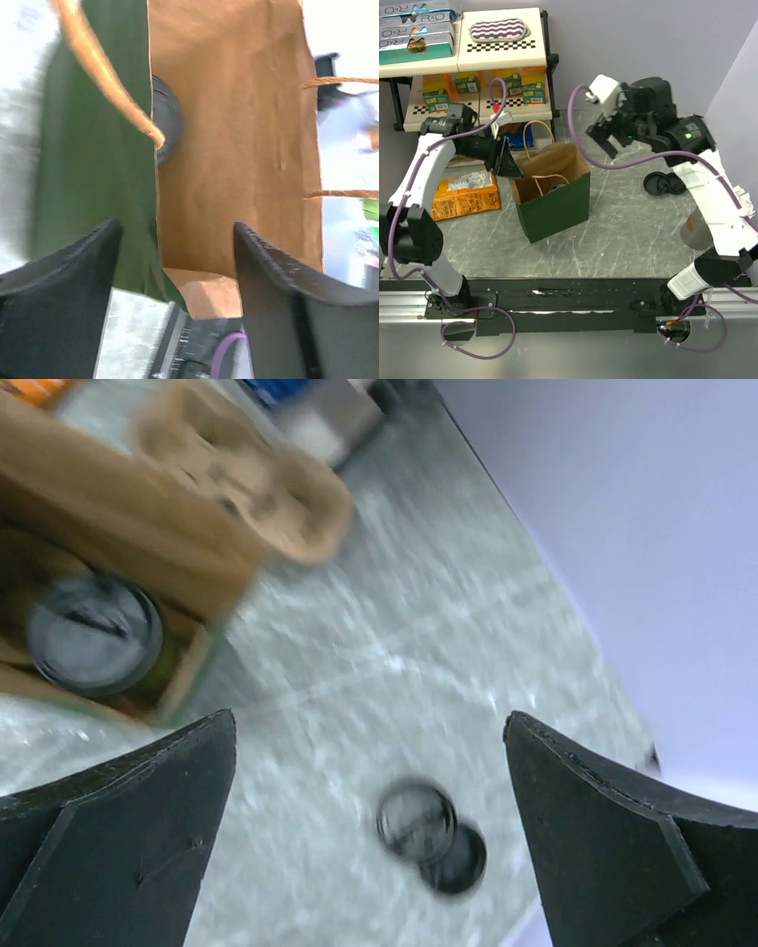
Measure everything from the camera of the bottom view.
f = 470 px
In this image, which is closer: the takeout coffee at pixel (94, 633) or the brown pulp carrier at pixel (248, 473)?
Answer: The takeout coffee
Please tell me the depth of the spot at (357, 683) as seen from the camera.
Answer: Roughly 54.3 cm
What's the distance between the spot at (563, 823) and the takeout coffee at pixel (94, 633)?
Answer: Roughly 33.1 cm
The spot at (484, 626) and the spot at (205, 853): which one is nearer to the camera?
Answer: The spot at (205, 853)
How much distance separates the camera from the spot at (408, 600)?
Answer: Roughly 57.8 cm
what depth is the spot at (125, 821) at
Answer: Roughly 8.6 cm
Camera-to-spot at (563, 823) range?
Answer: Roughly 9.9 cm
